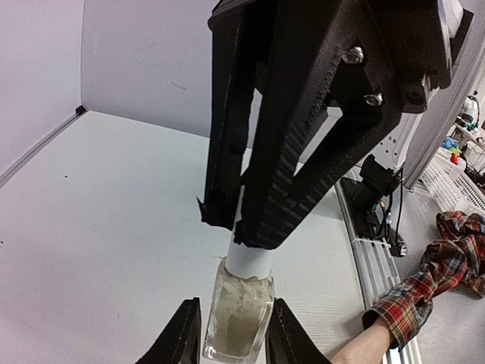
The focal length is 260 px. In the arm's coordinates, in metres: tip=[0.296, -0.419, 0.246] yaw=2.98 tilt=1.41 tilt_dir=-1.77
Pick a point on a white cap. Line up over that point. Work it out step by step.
White cap: at (250, 254)
Where the gripper would land: (236, 307)
Error right in the picture ≈ -0.003 m
Error up in the picture ≈ 0.004 m
Picture right, in the arm's axes = (cos(yaw), sin(yaw)) = (cos(2.98), sin(2.98)) = (-0.987, 0.161)
Picture up, in the arm's axes = (-sin(yaw), cos(yaw)) = (-0.161, -0.987)
Move = error right × picture right + error up × picture up = -0.003 × (-0.987, 0.161) + 0.004 × (-0.161, -0.987) = (0.002, -0.004) m
New position = tip + move = (0.296, -0.419) + (0.002, -0.004) = (0.298, -0.423) m
Distance to move = √(0.002² + (-0.004)²) = 0.004 m
Lined up already (within 0.02 m)? 0.004 < 0.02, so yes
